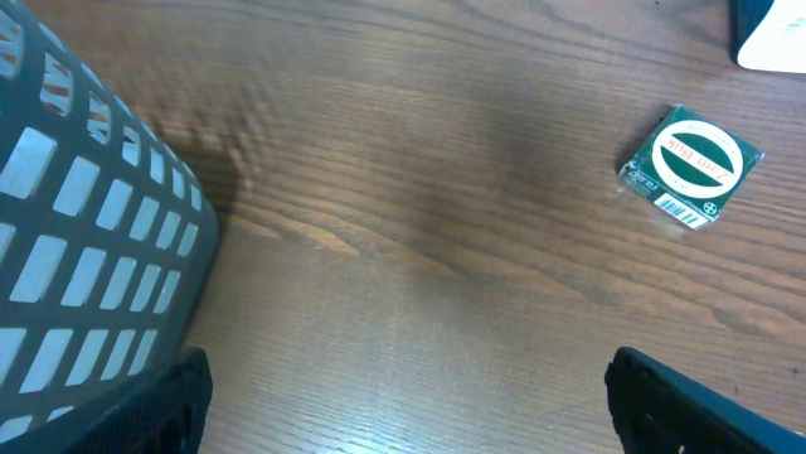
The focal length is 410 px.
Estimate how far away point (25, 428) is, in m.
0.170
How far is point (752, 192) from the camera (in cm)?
28.9
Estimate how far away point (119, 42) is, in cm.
38.3
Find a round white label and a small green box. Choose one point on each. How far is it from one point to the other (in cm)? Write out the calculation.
Round white label: pixel (689, 126), depth ≈ 28.0 cm
Small green box: pixel (693, 163), depth ≈ 27.2 cm
Gap in the image plane ≈ 2.6 cm
Depth gap = 28.0 - 27.2 = 0.8 cm
Distance = sqrt(gap in the image plane^2 + depth gap^2) = sqrt(2.6^2 + 0.8^2) = 2.7 cm
